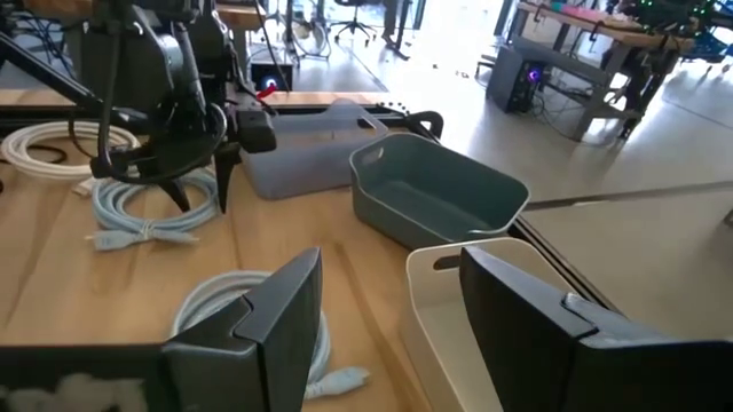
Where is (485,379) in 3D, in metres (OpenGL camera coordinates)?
(0.105, -0.155, -0.326)

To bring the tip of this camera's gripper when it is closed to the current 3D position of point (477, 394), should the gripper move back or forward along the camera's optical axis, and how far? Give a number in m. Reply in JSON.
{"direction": "forward", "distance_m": 0.204}

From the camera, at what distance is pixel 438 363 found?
27.5 cm

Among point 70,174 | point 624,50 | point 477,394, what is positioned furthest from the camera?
point 624,50

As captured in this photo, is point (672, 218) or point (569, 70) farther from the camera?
point (569, 70)

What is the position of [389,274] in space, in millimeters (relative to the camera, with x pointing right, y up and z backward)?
(28, -79, -419)

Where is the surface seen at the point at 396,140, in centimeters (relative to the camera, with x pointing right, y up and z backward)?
(4.4, 8.8, -51.7)

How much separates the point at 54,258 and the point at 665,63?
402.5 cm

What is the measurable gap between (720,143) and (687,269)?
252.9 centimetres

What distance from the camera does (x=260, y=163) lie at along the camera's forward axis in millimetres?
451

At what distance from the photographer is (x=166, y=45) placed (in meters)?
0.300

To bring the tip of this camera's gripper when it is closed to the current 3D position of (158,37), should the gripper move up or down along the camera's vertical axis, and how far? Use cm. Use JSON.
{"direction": "up", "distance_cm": 15.0}

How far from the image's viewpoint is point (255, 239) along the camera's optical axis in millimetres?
434

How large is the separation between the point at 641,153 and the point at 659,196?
2.394ft

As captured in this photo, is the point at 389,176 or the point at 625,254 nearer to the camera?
the point at 389,176

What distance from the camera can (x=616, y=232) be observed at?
2.179 meters

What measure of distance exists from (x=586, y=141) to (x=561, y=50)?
35.38 inches

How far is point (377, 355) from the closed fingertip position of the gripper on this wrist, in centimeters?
25.5

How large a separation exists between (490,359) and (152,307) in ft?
1.120

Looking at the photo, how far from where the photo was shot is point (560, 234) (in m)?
2.091

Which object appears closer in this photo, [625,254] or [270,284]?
[270,284]

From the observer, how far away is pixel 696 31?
2887 mm

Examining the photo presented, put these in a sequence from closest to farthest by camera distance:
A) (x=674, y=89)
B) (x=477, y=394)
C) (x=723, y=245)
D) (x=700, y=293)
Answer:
1. (x=477, y=394)
2. (x=700, y=293)
3. (x=723, y=245)
4. (x=674, y=89)

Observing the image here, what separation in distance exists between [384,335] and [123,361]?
1.109 ft

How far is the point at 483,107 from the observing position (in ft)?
11.910

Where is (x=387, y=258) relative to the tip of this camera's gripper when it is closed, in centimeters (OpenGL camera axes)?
(1.6, -4.6, -33.0)

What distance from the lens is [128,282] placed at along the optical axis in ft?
1.186
